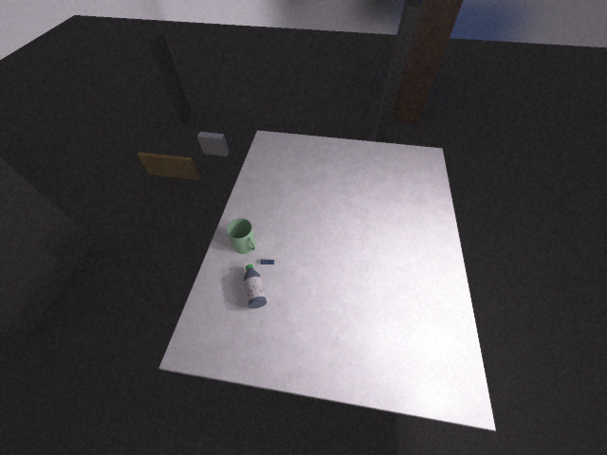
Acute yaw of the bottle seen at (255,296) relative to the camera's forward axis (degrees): 17
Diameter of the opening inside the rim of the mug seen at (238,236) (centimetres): 9.6
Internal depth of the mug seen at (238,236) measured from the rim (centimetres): 11.8
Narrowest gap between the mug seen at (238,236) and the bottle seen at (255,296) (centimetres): 6.6
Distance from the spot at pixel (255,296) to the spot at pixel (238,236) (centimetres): 31.8
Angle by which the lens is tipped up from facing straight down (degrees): 35
